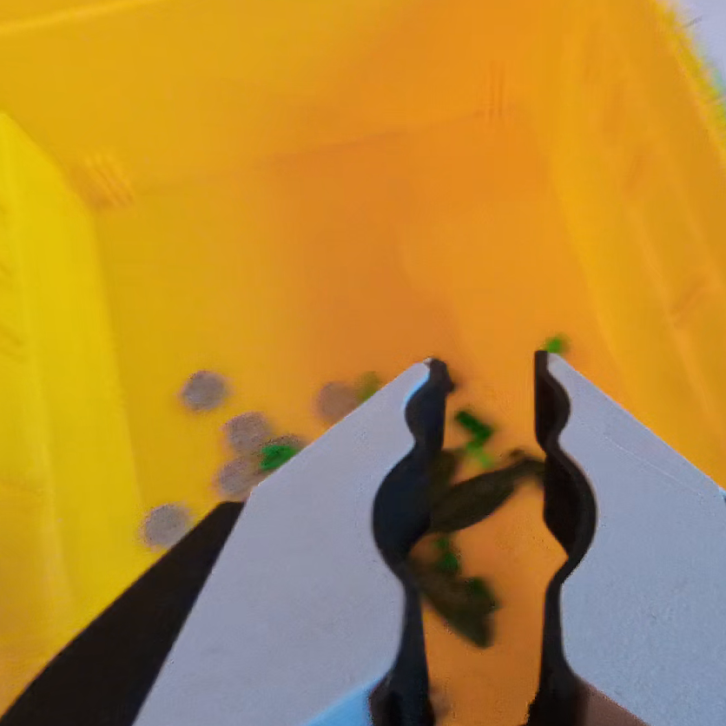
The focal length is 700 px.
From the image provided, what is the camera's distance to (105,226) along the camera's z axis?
1.015 feet

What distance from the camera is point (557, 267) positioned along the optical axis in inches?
10.78

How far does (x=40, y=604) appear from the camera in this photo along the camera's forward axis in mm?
200

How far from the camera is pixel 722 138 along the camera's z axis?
17.1cm

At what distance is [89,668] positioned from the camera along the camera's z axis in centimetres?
7.7

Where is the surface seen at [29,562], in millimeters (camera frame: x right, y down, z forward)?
(-86, 55, 202)

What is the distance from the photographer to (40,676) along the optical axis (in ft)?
0.254

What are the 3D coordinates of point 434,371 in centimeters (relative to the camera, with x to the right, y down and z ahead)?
(1.4, 0.2, 12.6)

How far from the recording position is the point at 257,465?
26.1cm

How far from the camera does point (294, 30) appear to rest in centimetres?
26.1

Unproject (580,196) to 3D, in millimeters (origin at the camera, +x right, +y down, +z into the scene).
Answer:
(85, -62, 265)

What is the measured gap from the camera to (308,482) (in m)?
0.101
